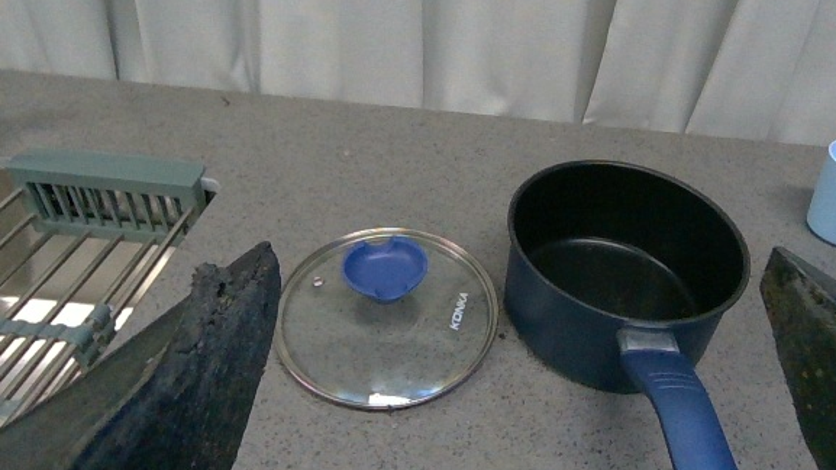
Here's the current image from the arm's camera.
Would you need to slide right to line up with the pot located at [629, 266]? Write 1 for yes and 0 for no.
1
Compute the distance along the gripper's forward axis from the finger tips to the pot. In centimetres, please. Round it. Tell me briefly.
Around 31 cm forward.
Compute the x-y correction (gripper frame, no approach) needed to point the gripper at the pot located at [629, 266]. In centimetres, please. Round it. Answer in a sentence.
The gripper should go 13 cm right and 26 cm down.
